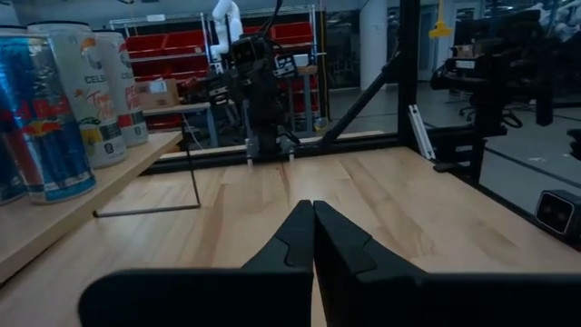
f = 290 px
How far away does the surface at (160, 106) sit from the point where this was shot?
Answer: Looks like 2673 mm.
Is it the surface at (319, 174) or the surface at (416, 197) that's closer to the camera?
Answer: The surface at (416, 197) is in front.
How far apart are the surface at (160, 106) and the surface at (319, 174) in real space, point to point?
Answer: The distance is about 2451 mm.
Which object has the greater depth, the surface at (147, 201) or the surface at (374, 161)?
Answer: Looks like the surface at (374, 161).
